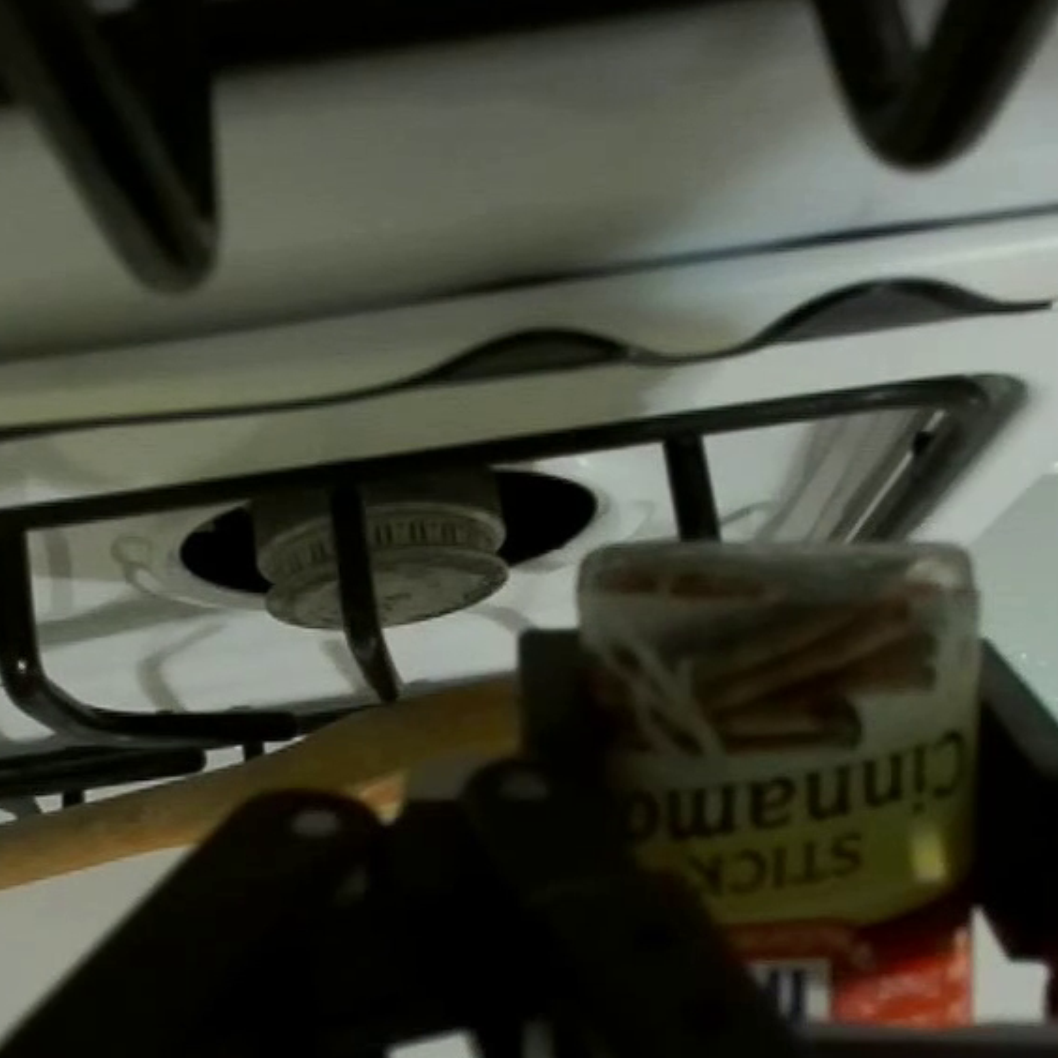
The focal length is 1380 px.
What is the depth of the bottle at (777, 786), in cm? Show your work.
Real size ≈ 4.5 cm
Endpoints: (775, 966), (780, 542)
Apparent size = √((780 - 775)² + (966 - 542)²) = 424 px
Distance from the camera = focal length · real size / apparent size = 1380 · 4.5 / 424 = 14.6 cm
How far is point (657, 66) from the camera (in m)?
0.127
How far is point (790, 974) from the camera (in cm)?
14.8
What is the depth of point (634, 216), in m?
0.150
